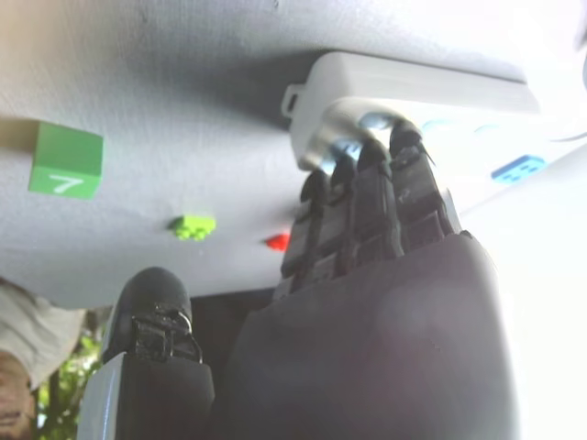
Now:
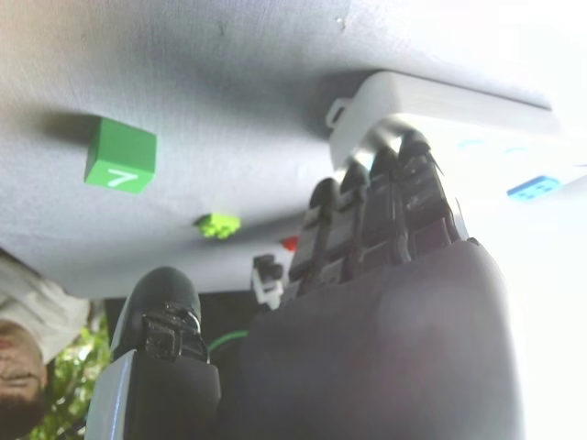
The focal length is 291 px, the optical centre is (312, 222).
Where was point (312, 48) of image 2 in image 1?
[248, 30]
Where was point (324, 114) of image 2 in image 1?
[278, 102]
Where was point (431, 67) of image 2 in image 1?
[384, 43]
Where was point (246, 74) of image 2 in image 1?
[182, 64]
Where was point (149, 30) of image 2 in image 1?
[64, 23]
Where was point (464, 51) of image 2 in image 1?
[416, 24]
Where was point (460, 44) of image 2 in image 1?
[411, 16]
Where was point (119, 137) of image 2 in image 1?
[60, 141]
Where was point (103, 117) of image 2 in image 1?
[41, 121]
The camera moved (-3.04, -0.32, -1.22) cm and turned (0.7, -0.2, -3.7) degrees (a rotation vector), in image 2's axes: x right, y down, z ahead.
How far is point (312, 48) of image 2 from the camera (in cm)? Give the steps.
Match in image 1: (248, 30)
Lens distortion: small
Without the rotation = (248, 30) rotated by (-0.7, 0.2, 3.7) degrees = (262, 32)
Shift in x = 262 - 312 = -50 px
Pixels from centre = 262 - 312 = -50 px
Depth = (focal length * move right - pixels from centre * move ahead) / shift = (291 * (-3.04) - (-50) * (-1.22)) / (-50) = (-884.64 - 61) / (-50) = -945.64 / (-50) = 18.9 cm
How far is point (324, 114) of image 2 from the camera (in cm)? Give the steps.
Match in image 1: (278, 102)
Lens distortion: small
Without the rotation = (278, 102) rotated by (-0.7, 0.2, 3.7) degrees = (287, 104)
Shift in x = 287 - 324 = -37 px
Pixels from centre = 287 - 312 = -25 px
Depth = (focal length * move right - pixels from centre * move ahead) / shift = (291 * (-3.04) - (-25) * (-1.22)) / (-37) = (-884.64 - 30.5) / (-37) = -915.14 / (-37) = 24.7 cm
